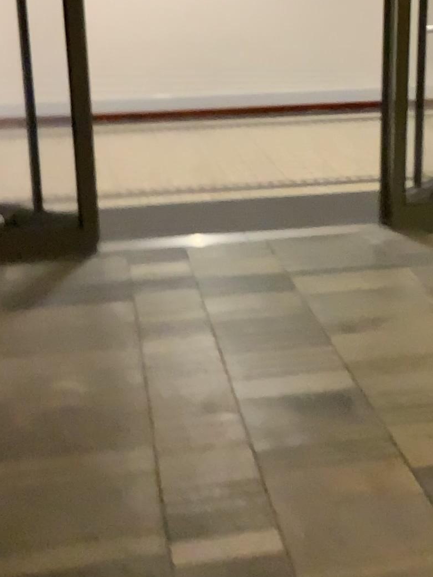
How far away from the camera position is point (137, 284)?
4327 mm

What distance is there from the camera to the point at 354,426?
3.03 m

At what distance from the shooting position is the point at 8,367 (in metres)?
3.53

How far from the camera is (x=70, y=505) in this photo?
2677mm

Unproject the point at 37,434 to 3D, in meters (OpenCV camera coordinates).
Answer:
(-0.58, 0.47, 3.06)

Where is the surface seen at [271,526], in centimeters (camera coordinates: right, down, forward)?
(15, 65, 255)

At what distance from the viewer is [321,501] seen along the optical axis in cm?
265

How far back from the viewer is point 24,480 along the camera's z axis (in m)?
2.81

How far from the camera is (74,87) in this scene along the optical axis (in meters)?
4.50

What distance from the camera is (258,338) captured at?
3.71m

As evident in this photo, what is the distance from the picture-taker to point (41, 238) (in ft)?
16.1

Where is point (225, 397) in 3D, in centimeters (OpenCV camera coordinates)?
(3, 38, 324)
